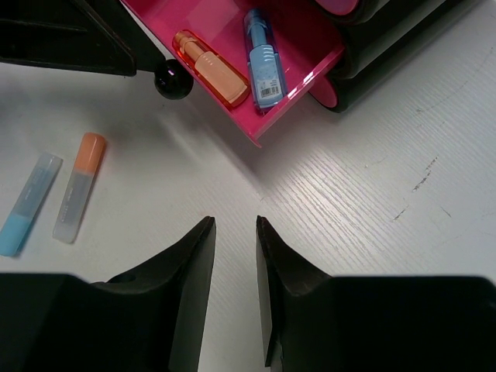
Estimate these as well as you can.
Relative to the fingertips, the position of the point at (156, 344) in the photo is lower.
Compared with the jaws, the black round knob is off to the left.
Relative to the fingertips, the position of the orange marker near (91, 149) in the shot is higher.
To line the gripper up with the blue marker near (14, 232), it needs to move 24 cm left.
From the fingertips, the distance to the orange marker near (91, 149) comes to 24 cm.
